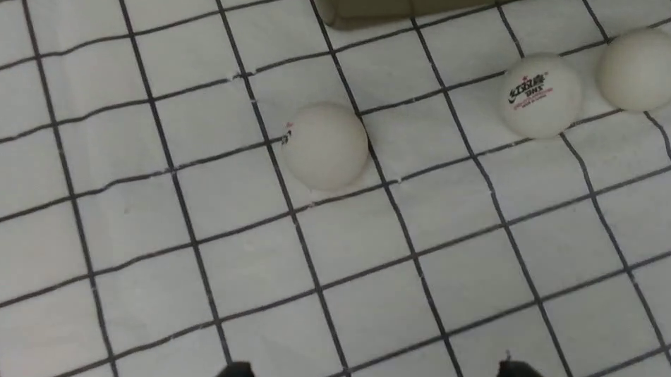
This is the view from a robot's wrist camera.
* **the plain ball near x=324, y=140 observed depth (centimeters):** 28.1
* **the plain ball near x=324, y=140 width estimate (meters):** 0.038
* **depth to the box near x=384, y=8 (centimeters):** 32.4
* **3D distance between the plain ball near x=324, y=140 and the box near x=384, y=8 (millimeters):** 90
